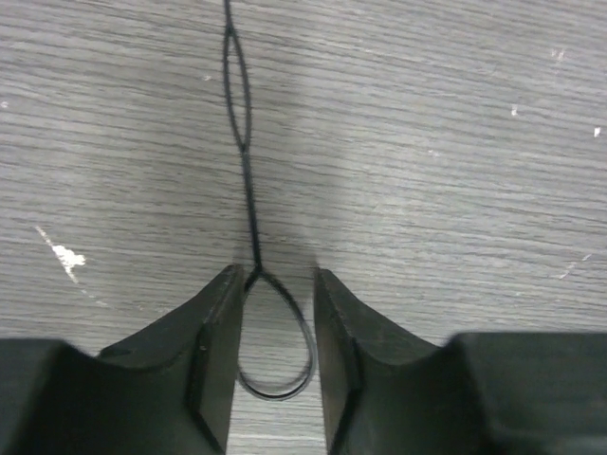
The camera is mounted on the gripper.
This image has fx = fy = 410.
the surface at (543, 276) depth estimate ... 170mm
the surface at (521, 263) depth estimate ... 166mm
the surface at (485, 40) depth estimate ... 141mm
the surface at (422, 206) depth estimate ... 154mm
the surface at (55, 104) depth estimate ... 126mm
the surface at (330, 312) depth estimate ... 105mm
